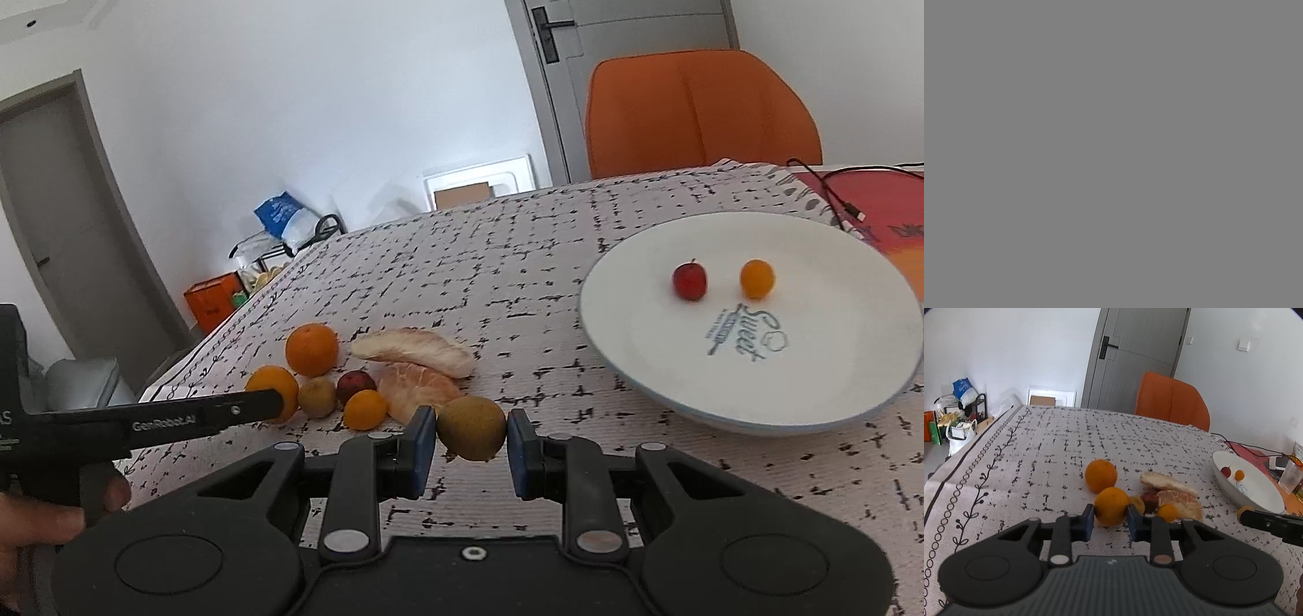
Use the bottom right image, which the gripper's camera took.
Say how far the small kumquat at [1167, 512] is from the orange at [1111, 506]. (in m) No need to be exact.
0.08m.
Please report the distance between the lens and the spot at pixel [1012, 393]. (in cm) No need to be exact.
141cm.
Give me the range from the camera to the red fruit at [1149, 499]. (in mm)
205mm.
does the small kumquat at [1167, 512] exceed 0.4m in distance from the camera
No.
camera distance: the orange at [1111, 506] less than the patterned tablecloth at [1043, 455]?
Yes.
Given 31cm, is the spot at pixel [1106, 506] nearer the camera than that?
Yes.
